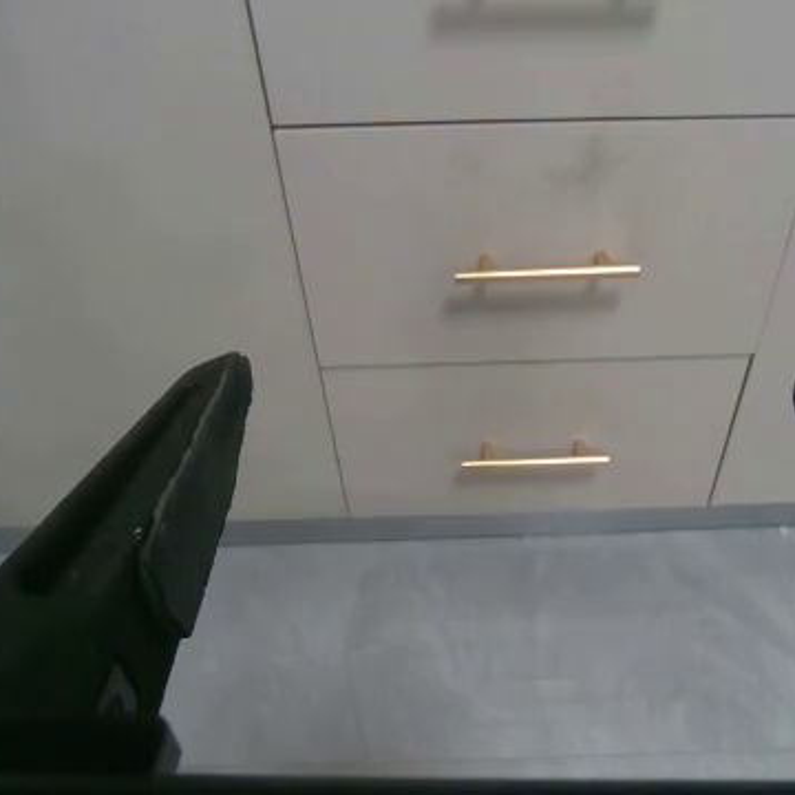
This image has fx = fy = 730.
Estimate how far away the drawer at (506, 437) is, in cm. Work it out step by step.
Actual size ≈ 41.5 cm
Edges: (338, 443), (724, 431)
Size in the image = sqrt((724 - 338)^2 + (443 - 431)^2) = 386 px
Depth = focal length * actual size / size in the image = 730 * 41.5 / 386 = 78.5 cm
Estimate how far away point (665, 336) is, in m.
0.693
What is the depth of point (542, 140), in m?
0.559
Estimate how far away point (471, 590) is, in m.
0.870
